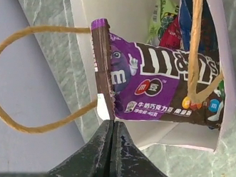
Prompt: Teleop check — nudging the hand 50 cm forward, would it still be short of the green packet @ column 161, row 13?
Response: no

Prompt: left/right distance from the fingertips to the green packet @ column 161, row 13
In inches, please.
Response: right by 1.5

